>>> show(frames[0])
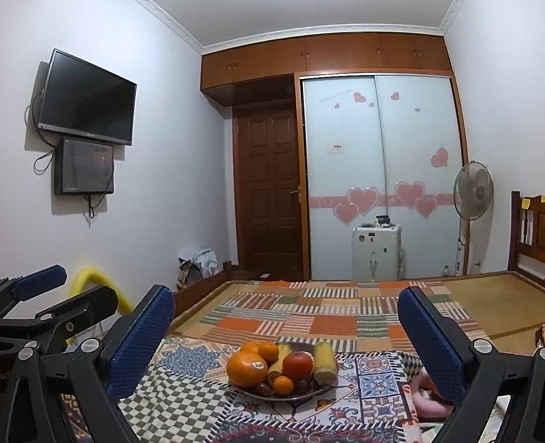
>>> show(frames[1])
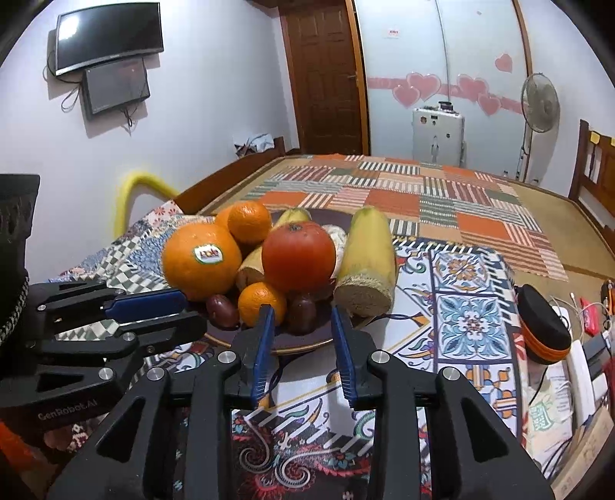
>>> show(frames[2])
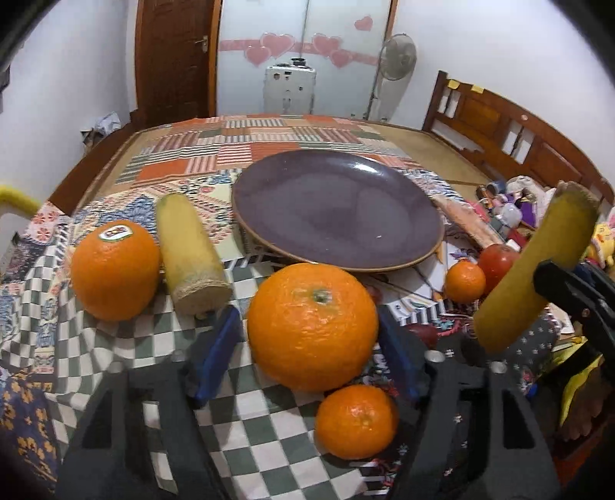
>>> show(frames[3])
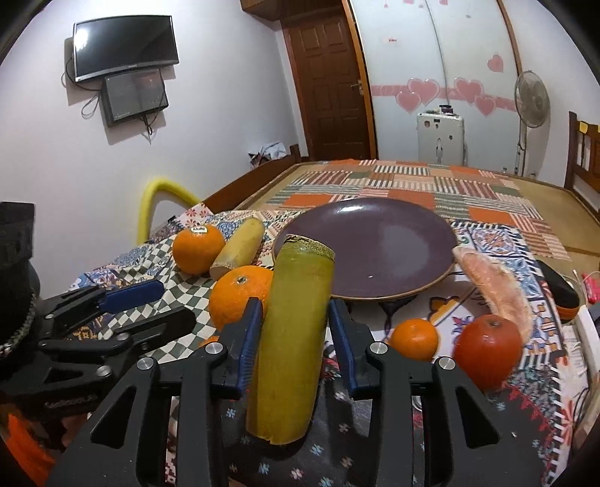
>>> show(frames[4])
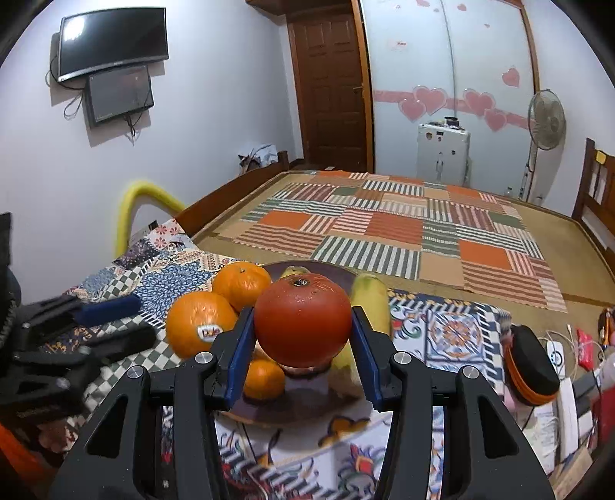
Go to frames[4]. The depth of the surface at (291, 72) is 7 feet.
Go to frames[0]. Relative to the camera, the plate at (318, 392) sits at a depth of 1 foot.
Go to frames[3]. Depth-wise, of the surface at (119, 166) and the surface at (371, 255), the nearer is the surface at (371, 255).
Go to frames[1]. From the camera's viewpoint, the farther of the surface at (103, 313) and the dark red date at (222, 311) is the dark red date at (222, 311).
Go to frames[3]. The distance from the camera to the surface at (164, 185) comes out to 4 feet.
